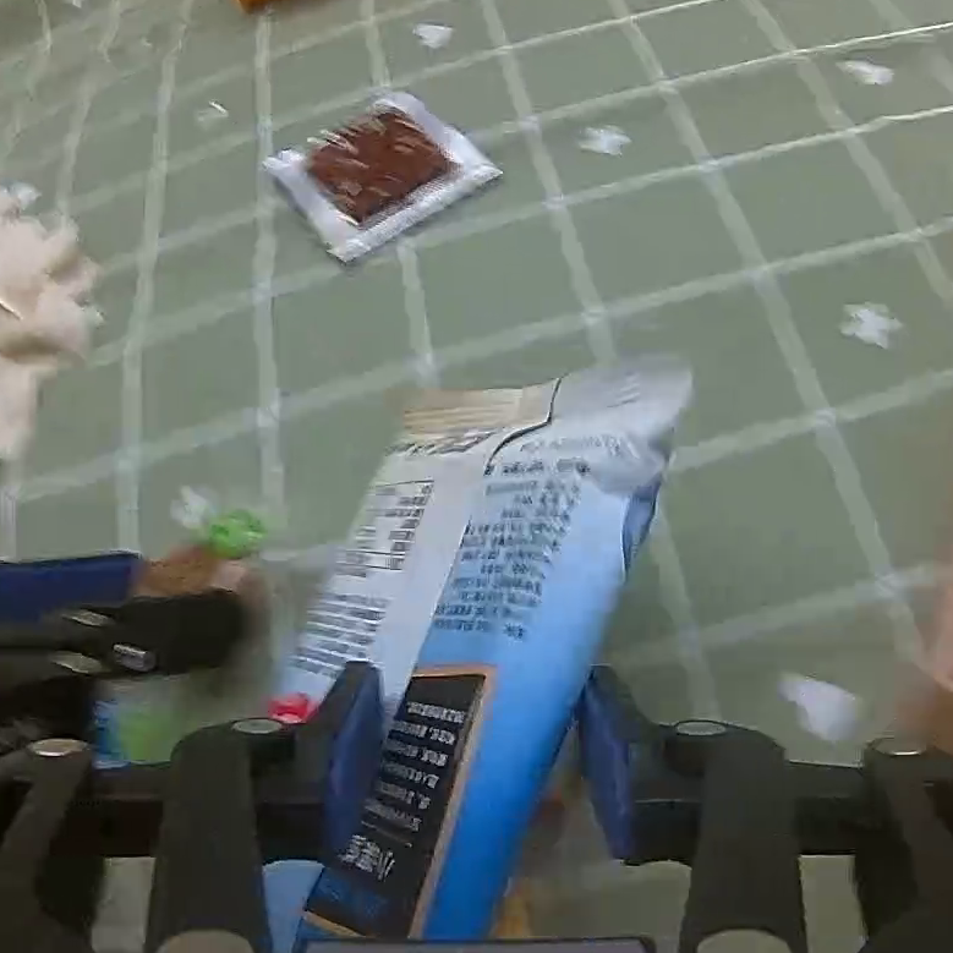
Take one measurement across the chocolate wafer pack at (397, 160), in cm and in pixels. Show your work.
Real size ≈ 6.4 cm
Opposite edges: (303, 216), (454, 128)
Size in pixels = √((454 − 303)² + (216 − 128)²) = 175 px
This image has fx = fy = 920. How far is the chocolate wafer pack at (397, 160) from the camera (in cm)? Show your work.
Distance = focal length × real size / size in pixels = 920 × 6.4 / 175 = 33.6 cm
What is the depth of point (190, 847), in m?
0.07
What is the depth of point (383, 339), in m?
0.28
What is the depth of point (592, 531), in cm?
13.4
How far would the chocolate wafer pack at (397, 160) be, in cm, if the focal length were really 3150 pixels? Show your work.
Distance = focal length × real size / size in pixels = 3150 × 6.4 / 175 = 115.2 cm
